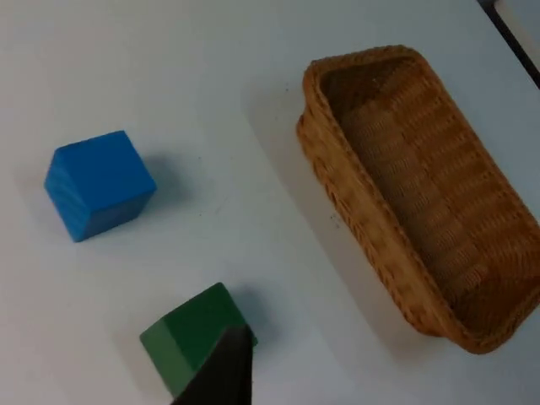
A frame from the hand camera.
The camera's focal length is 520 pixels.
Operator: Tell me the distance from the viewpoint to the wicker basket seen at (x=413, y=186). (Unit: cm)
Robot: 56.2 cm or so.
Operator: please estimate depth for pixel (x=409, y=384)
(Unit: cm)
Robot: Its depth is about 44.9 cm.
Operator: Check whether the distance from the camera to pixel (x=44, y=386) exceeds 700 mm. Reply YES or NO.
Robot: NO.
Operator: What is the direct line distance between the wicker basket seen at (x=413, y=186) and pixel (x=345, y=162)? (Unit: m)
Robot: Straight line: 0.150 m.
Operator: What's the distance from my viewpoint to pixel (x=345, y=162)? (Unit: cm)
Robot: 44.3 cm.
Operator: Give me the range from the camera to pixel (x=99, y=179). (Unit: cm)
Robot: I'd say 33.8 cm.
